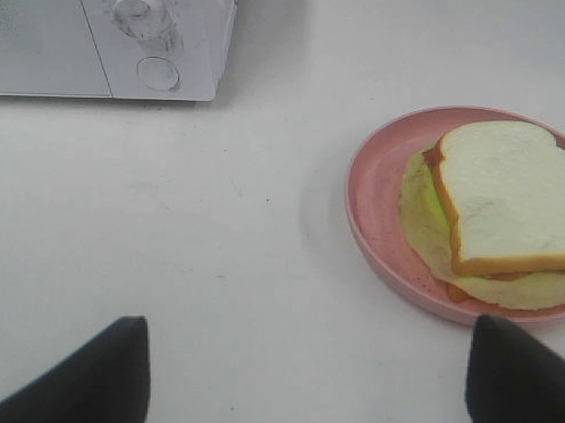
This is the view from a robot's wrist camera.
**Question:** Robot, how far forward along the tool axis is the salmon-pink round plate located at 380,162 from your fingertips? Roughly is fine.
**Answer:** 0.35 m

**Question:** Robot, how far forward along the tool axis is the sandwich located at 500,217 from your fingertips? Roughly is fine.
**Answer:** 0.26 m

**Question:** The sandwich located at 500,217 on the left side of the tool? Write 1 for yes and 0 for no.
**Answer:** 0

